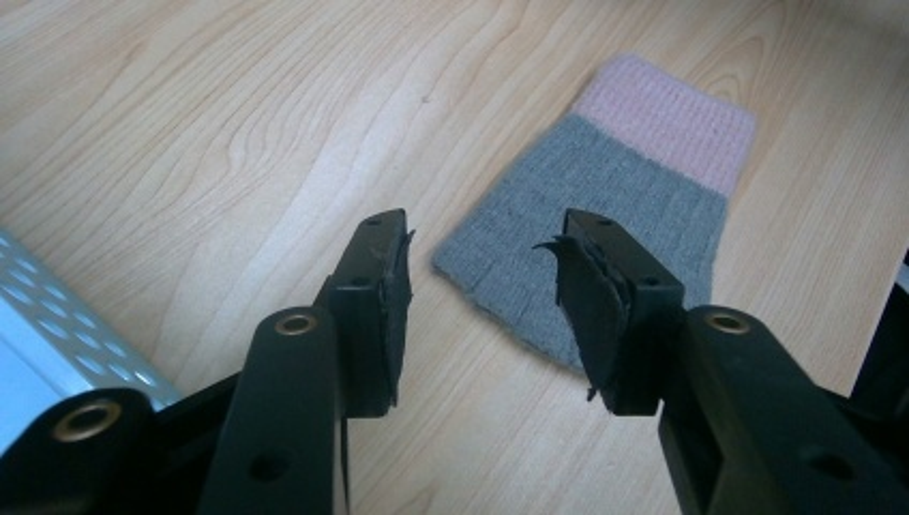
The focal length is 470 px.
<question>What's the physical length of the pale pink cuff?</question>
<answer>Probably 8.0 centimetres.</answer>
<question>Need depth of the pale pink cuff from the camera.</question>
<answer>About 22.0 centimetres.</answer>
